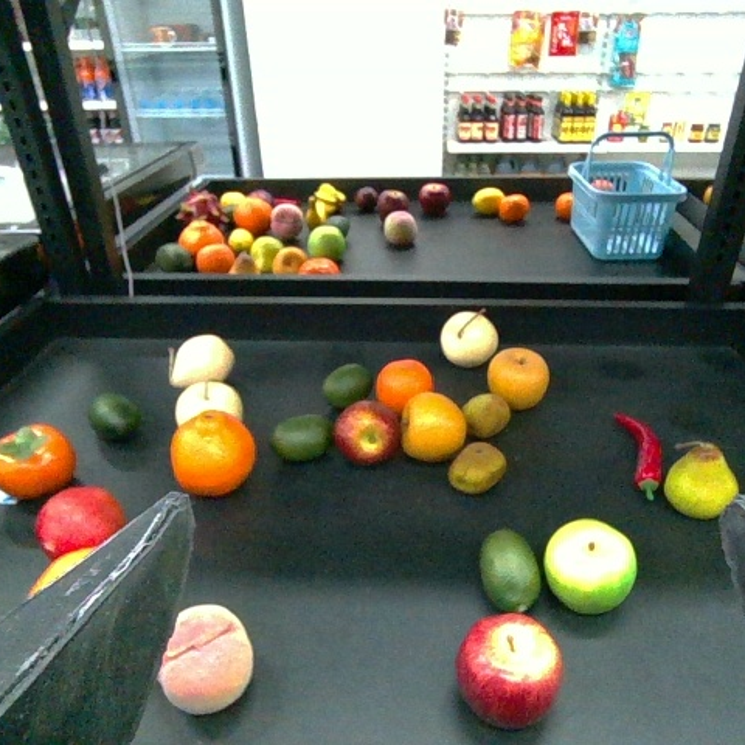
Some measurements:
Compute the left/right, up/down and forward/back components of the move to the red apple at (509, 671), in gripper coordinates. right by 7.2 cm / down by 35.2 cm / forward by 21.6 cm
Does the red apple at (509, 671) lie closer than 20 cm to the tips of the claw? no
